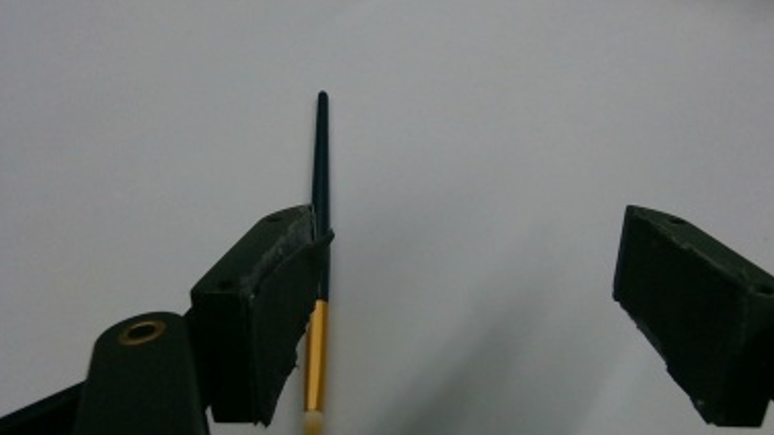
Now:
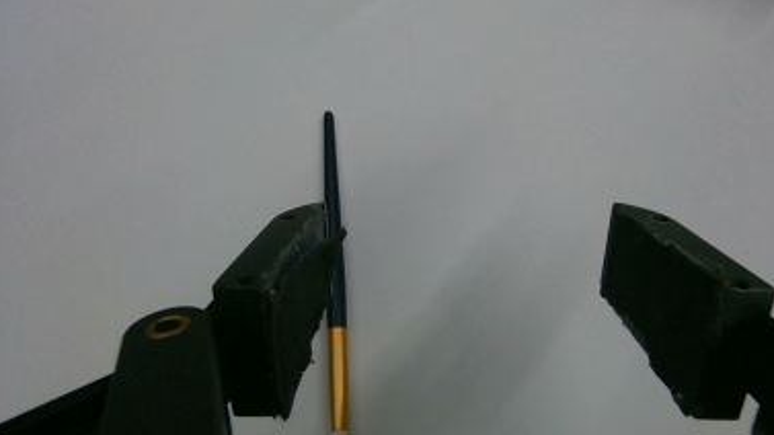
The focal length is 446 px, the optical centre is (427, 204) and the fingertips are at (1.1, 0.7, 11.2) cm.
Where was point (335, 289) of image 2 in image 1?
[321, 289]
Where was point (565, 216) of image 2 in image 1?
[570, 214]
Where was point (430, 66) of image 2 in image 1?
[429, 60]
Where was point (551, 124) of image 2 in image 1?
[553, 121]
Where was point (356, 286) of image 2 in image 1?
[342, 280]
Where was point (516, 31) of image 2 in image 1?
[517, 29]
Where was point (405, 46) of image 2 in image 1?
[404, 41]
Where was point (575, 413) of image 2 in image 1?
[582, 416]
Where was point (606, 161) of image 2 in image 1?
[611, 160]
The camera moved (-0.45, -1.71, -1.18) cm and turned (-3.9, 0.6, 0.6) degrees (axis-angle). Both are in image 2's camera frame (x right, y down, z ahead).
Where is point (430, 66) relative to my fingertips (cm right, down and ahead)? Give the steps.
Same point in image 1: (429, 60)
Lens distortion: small
Corrected for the turn = (429, 60) rotated by (3.9, -0.6, -0.6) degrees = (423, 26)
Parallax in y = 26 − 66 = -40 px
Pixels from centre = 26 − 204 = -178 px
Depth = (focal length × move down − pixels from centre × move ahead) / parallax = (446 × (-1.71) − (-178) × (-1.18)) / (-40) = (-762.66 − 210.04) / (-40) = -972.7 / (-40) = 24.3 cm
Right of the camera = (x − centre x) × depth / focal length = (430 − 427) × 24.3 / 446 = 0.2 cm
Down from the camera = (y − centre y) × depth / focal length = (66 − 204) × 24.3 / 446 = -7.5 cm
From the fingertips = (right, down, depth) − fingertips = (0.2, -7.5, 24.3) − (1.1, 0.7, 11.2) = (-0.9, -8.2, 13.1) cm
Is that point where the fingertips would close? no
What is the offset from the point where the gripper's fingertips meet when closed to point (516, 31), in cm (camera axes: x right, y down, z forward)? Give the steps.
Same point in image 1: (517, 29)
Lens distortion: small
Corrected for the turn = (517, 29) rotated by (3.9, -0.6, -0.6) degrees = (513, -8)
Parallax in y = -8 − 31 = -39 px
Pixels from centre = -8 − 204 = -212 px
Depth = (focal length × move down − pixels from centre × move ahead) / parallax = (446 × (-1.71) − (-212) × (-1.18)) / (-39) = (-762.66 − 250.16) / (-39) = -1012.82 / (-39) = 26.0 cm
Right of the camera = (x − centre x) × depth / focal length = (516 − 427) × 26.0 / 446 = 5.2 cm
Down from the camera = (y − centre y) × depth / focal length = (31 − 204) × 26.0 / 446 = -10.1 cm
From the fingertips = (right, down, depth) − fingertips = (5.2, -10.1, 26.0) − (1.1, 0.7, 11.2) = (4.1, -10.8, 14.8) cm
Is that point where the fingertips would close? no
